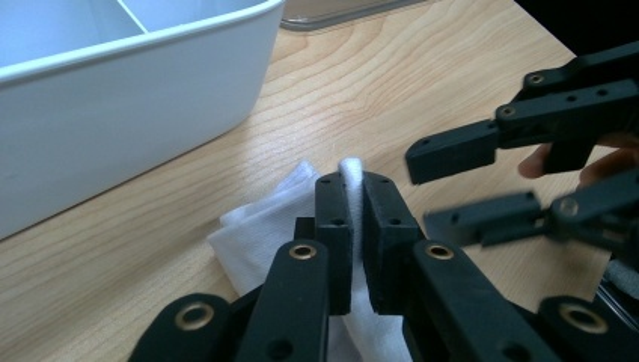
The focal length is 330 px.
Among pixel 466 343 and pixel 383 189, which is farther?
pixel 383 189

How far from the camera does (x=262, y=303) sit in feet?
0.188

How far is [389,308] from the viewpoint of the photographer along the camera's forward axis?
0.275 feet

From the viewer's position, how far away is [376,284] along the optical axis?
0.085 m

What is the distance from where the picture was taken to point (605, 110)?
15.5cm

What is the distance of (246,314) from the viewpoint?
0.064 meters

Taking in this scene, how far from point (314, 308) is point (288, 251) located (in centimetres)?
2.0

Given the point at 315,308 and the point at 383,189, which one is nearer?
the point at 315,308

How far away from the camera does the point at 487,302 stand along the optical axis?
0.056m

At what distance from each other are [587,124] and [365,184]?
13.1 centimetres

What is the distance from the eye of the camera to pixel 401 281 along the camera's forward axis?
0.269ft

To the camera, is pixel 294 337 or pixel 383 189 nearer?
pixel 294 337

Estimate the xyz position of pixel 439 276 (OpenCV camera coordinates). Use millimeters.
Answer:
(23, 19, 64)

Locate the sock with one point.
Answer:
(250, 233)

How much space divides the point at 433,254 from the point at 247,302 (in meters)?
0.041

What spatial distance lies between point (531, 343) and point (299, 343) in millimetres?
34

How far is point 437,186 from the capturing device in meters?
0.300

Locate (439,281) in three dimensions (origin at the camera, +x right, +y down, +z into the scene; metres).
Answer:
(0.023, 0.019, 0.062)
